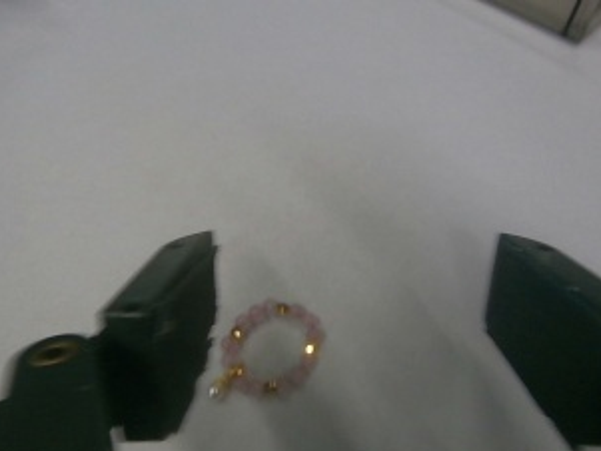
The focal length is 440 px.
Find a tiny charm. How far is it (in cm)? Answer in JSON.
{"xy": [236, 380], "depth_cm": 11.7}
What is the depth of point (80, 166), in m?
0.159
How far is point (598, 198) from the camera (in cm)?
13.6
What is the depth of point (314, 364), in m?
0.118
